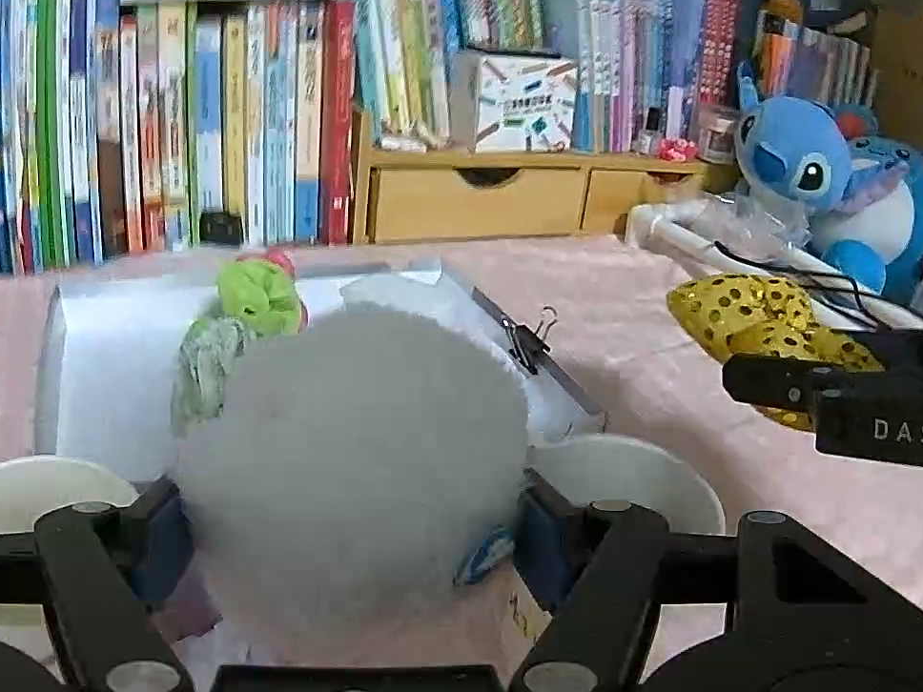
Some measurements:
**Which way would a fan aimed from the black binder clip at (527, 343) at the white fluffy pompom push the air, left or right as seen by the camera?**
left

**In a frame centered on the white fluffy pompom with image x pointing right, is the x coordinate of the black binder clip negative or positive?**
positive

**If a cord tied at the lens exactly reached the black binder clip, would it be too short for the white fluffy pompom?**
no

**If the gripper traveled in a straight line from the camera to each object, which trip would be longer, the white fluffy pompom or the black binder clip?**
the black binder clip

